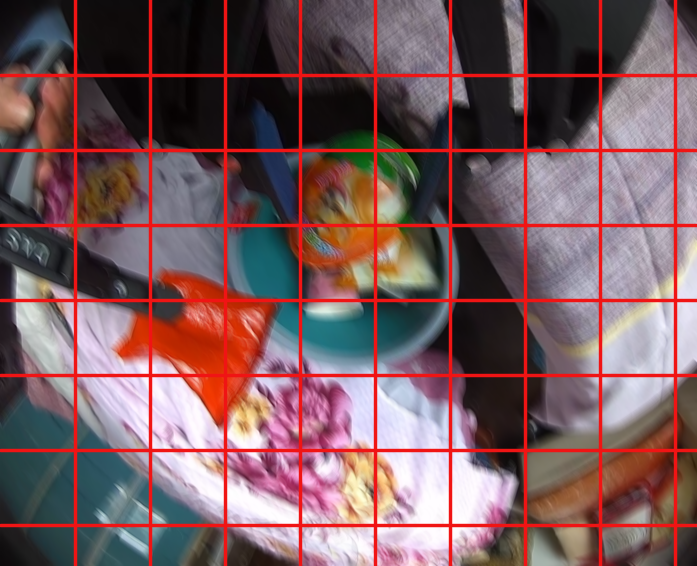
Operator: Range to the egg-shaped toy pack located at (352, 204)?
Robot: Its depth is about 4.0 in.
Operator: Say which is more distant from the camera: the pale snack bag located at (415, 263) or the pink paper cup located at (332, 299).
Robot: That's the pink paper cup.
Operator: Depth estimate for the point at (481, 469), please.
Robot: Approximately 16.1 in.
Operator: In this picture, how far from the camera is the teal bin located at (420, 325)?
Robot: I'd say 10.7 in.
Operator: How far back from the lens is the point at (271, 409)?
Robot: Close to 11.0 in.
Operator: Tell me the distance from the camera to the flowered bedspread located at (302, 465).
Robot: 10.6 in from the camera.
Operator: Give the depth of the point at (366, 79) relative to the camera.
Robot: The depth is 5.5 in.
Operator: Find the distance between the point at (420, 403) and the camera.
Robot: 18.5 in from the camera.
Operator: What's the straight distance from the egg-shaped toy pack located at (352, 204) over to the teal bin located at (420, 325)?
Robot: Somewhere around 7.8 in.
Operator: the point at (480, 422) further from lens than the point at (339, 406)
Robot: yes
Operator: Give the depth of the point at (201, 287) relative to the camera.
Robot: That's 5.5 in.
